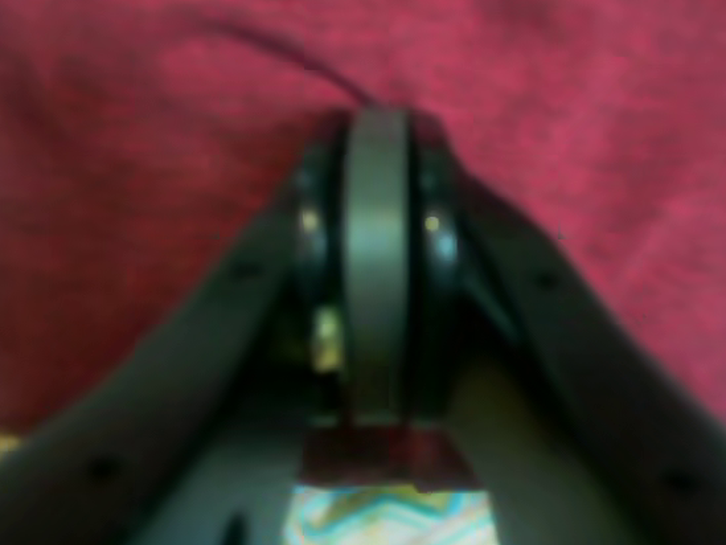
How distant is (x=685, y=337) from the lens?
15.9 centimetres

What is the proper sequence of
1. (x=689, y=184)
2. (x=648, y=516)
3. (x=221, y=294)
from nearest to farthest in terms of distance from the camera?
(x=648, y=516)
(x=221, y=294)
(x=689, y=184)

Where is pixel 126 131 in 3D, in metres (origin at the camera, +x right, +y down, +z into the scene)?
(-0.053, -0.032, 0.162)

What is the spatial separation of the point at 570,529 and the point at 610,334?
0.064ft

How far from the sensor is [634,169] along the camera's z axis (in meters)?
0.160

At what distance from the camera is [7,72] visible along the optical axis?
6.47 inches

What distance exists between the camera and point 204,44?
16.2cm

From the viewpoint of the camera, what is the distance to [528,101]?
0.161 meters

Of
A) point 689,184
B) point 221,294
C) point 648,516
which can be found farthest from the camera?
point 689,184

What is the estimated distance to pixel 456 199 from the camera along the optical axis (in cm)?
9.7

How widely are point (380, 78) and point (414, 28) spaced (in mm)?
14

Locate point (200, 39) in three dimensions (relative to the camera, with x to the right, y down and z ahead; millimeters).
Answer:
(-37, -53, 162)

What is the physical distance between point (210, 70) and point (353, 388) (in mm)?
93

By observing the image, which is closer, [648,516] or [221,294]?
[648,516]

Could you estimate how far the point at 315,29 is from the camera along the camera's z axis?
0.532 feet

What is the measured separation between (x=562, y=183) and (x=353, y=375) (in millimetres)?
84

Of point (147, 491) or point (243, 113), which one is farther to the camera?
point (243, 113)

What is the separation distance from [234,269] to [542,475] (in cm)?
4.1

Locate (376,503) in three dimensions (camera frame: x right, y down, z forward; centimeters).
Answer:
(0.3, 5.1, 16.7)

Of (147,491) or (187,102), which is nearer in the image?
(147,491)

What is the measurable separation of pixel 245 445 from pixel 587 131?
0.386ft

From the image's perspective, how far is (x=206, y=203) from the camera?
16.3 cm

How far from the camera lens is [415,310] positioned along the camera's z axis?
96 millimetres
